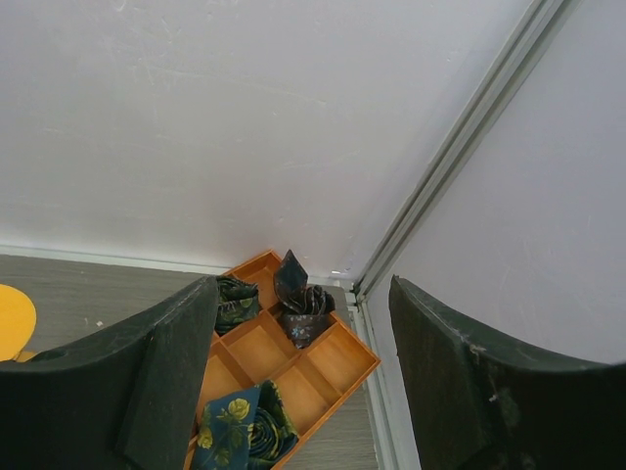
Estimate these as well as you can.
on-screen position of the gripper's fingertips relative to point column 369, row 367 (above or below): above
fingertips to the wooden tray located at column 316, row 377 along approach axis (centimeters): 11.9
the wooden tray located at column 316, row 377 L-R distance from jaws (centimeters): 1.4 right
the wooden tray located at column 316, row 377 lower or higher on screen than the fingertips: lower
